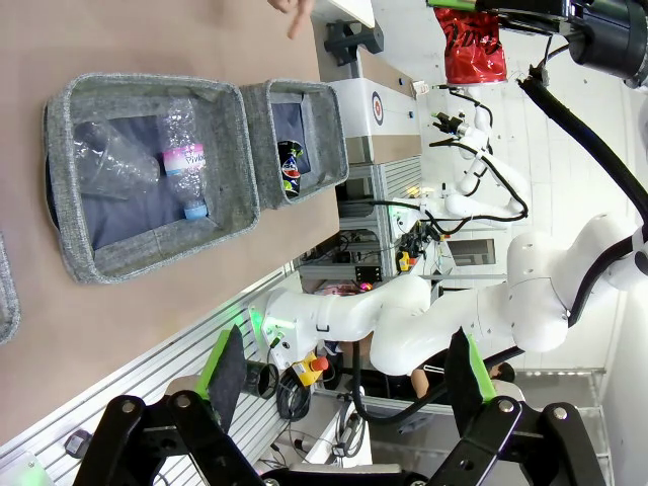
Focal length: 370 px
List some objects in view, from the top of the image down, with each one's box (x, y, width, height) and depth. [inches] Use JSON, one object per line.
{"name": "gray fabric storage bin", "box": [44, 74, 215, 210], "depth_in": 22.0}
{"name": "gray fabric storage bin", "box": [241, 80, 107, 129], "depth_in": 32.8}
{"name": "clear plastic bottle", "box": [159, 98, 49, 122], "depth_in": 17.6}
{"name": "clear plastic cup", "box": [74, 122, 86, 77], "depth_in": 15.4}
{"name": "black crumpled can", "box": [277, 141, 26, 57], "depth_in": 27.3}

